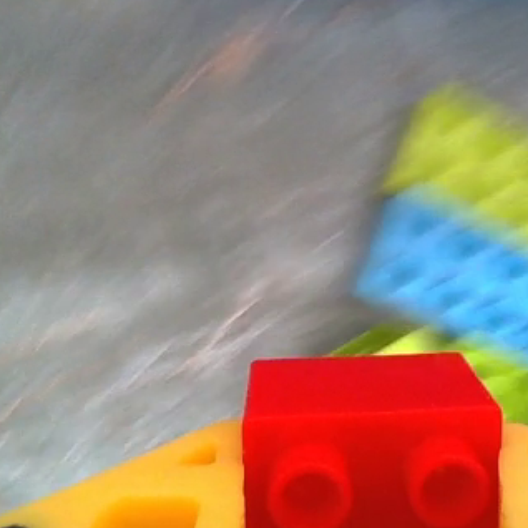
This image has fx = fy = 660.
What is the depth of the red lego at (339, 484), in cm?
7.3
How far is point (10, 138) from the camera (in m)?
0.184
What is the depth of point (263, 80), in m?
0.203
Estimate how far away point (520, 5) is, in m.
0.228
